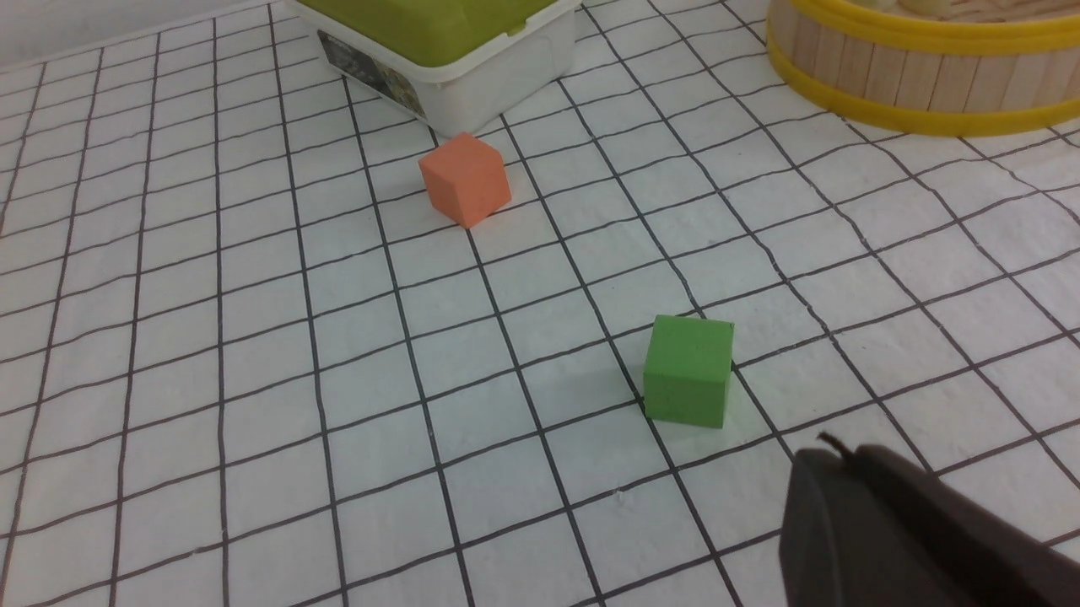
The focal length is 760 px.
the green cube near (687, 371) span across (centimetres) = 4
